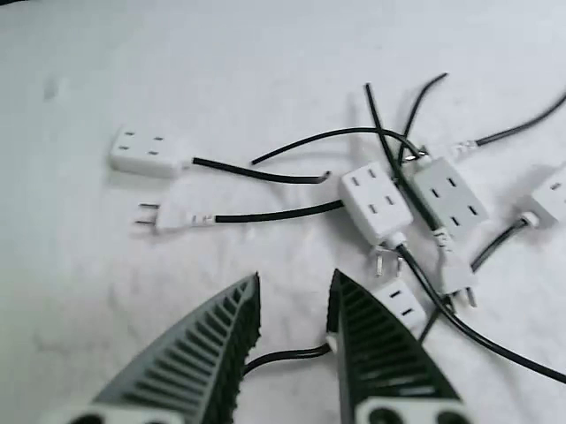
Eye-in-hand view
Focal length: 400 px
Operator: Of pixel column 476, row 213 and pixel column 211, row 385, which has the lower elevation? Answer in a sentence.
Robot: Pixel column 476, row 213 is lower.
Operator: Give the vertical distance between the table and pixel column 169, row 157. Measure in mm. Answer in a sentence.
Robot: It's 18mm up.
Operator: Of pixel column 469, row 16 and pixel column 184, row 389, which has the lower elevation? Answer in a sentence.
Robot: It's pixel column 469, row 16.
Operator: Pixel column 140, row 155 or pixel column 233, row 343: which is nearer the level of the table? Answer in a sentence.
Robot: Pixel column 140, row 155 is lower.
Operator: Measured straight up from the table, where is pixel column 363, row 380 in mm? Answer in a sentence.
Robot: It's 154mm up.
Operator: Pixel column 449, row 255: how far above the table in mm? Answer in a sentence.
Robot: Its height is 21mm.
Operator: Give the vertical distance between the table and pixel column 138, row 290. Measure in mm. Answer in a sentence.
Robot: It's 0mm up.
